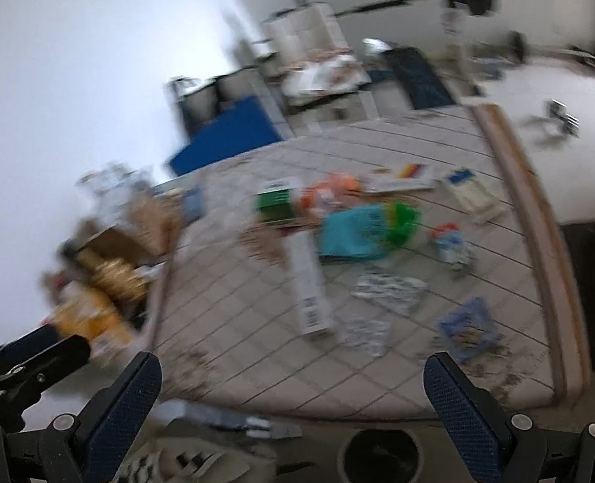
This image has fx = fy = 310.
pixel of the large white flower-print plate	no large white flower-print plate in this image
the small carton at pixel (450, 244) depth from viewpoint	51 centimetres
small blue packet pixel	(470, 326)
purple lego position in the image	purple lego not found
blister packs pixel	(363, 332)
